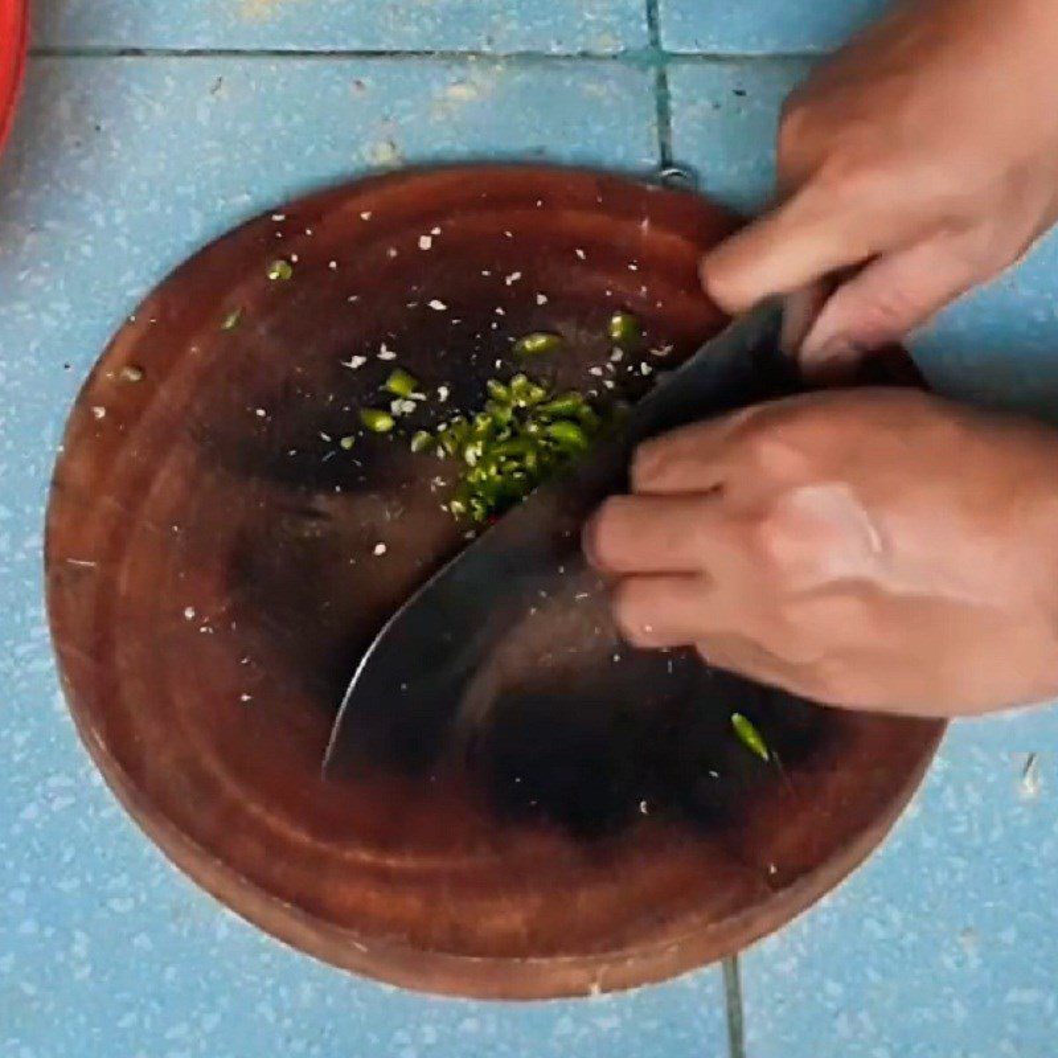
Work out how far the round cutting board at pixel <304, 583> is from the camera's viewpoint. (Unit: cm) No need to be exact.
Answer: 78 cm.
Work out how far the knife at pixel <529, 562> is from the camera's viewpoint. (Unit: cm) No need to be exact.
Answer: 78 cm.
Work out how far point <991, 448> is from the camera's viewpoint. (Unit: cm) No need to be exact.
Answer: 71 cm.
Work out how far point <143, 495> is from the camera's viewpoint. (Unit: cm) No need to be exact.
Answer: 79 cm.
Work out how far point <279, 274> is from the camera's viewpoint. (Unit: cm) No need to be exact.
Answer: 82 cm.
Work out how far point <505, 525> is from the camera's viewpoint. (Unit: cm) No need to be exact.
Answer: 77 cm.
